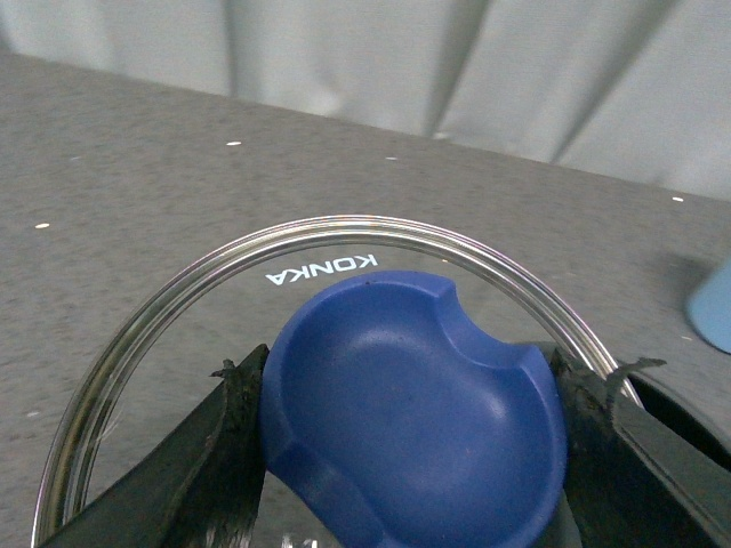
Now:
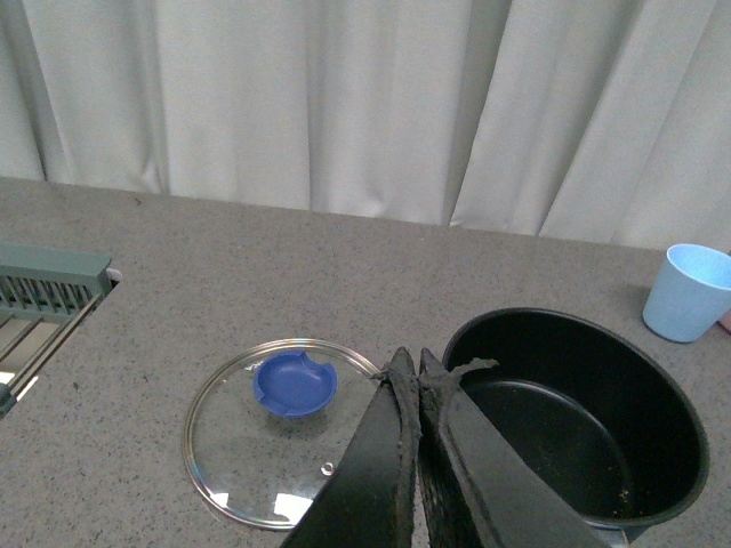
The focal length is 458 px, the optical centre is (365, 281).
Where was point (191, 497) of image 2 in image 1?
out of view
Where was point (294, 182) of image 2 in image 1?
[202, 49]
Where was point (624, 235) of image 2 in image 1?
[673, 175]
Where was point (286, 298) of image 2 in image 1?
[163, 251]
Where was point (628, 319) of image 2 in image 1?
[667, 311]
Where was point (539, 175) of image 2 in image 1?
[578, 74]
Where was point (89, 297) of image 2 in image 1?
out of view
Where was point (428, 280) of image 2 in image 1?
hidden
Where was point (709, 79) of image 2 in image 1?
out of view
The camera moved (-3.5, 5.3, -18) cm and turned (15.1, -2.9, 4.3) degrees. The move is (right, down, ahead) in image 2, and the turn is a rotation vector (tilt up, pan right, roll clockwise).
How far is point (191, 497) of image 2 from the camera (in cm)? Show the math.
Match in image 1: out of view, so can't triangulate
Depth by eye ≈ 31.0 cm
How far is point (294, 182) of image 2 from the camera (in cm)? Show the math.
Match in image 1: (202, 49)
Lens distortion: small
Without the rotation = (202, 49) rotated by (-15.1, 2.9, -4.3) degrees = (229, 198)
Disparity in x = 229 - 294 = -65 px
Pixels from centre = 229 - 365 = -136 px
Depth = (focal length × move right - pixels from centre × move ahead) / disparity = (458 × (-3.5) - (-136) × (-18)) / (-65) = (-1603 - 2448) / (-65) = -4051 / (-65) = 62.3 cm
